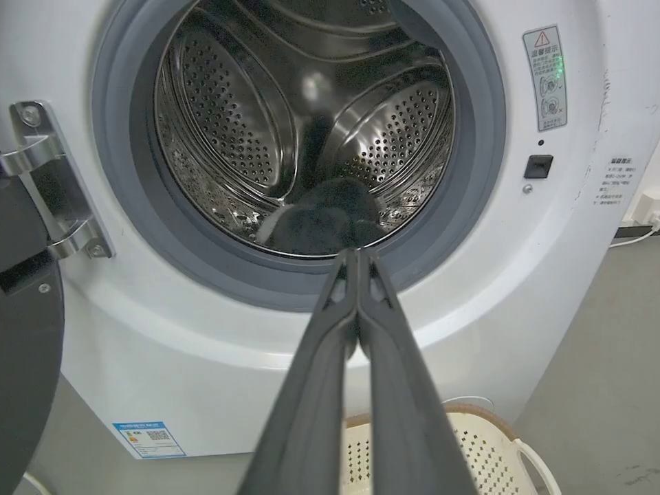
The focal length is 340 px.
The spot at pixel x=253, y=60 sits 0.581 meters from the camera.
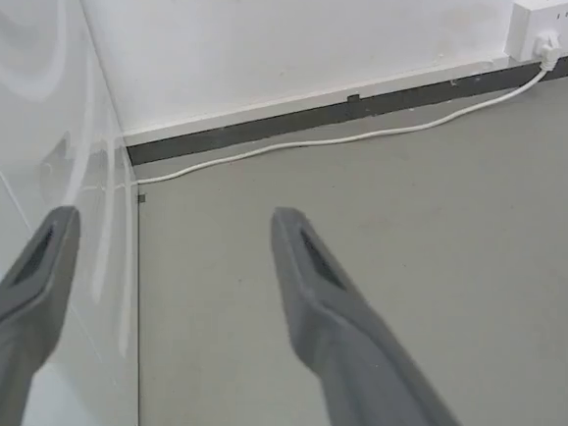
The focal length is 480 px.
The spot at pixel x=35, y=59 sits 0.360 meters from the camera.
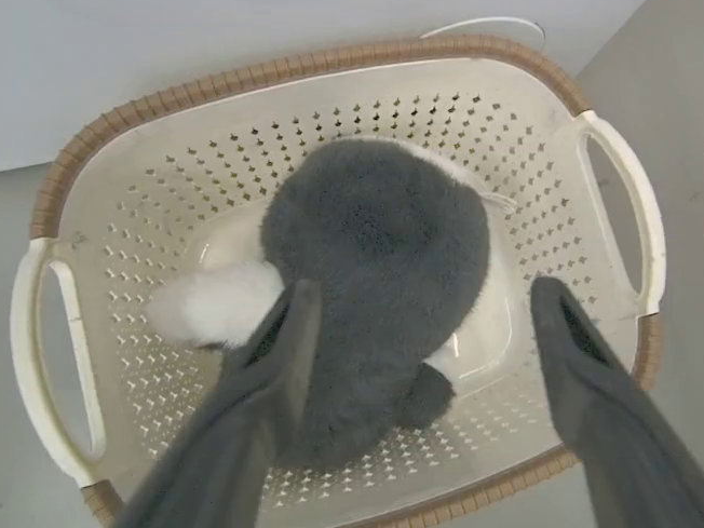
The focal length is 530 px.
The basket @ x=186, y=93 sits 0.280 meters from the camera.
